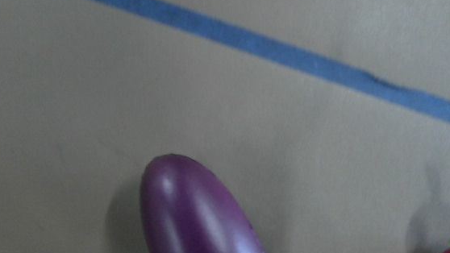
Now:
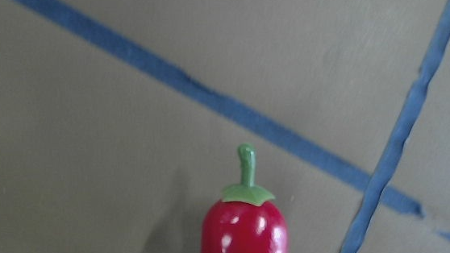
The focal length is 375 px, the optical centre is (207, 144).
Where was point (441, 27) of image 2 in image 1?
out of view
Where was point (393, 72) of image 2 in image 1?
out of view
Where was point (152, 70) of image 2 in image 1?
[336, 78]
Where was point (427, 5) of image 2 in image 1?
out of view
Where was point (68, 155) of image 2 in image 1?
[274, 175]
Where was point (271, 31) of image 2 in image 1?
[442, 17]
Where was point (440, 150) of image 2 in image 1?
out of view
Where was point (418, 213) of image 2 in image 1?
out of view
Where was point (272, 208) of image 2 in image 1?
out of view
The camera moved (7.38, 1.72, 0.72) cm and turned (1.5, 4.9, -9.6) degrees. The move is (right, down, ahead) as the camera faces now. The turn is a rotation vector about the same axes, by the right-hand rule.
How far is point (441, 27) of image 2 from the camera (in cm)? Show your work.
Same point in image 1: out of view, so can't triangulate
Estimated depth ≈ 19.6 cm
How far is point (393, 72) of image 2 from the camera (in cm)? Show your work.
Same point in image 1: out of view, so can't triangulate
Estimated depth ≈ 19.1 cm
